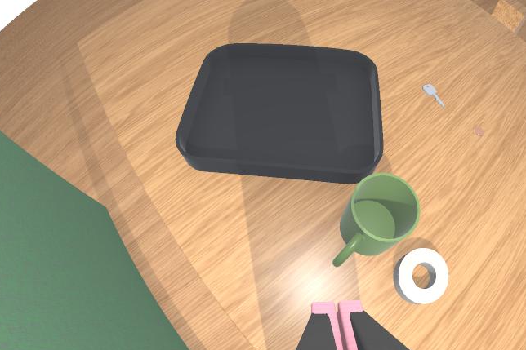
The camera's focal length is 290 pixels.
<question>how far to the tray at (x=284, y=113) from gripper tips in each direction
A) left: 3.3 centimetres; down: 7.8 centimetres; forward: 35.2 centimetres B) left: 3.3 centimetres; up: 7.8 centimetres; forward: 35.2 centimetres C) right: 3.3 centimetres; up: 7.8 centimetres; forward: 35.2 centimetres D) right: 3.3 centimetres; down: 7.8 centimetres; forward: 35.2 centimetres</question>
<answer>B)</answer>
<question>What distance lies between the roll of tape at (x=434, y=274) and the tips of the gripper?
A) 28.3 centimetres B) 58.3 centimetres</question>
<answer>A)</answer>
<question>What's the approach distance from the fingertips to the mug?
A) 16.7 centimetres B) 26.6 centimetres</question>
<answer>B)</answer>
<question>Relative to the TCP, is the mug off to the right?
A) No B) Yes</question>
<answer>B)</answer>
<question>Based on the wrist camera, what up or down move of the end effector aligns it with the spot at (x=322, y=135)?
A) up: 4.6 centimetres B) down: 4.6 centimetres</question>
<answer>A)</answer>
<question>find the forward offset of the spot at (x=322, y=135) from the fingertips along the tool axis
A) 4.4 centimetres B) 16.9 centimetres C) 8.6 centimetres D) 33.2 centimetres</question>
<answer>D)</answer>
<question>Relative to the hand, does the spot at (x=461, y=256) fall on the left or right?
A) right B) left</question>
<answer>A)</answer>
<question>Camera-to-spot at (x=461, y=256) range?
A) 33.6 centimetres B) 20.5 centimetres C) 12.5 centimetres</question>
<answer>A)</answer>
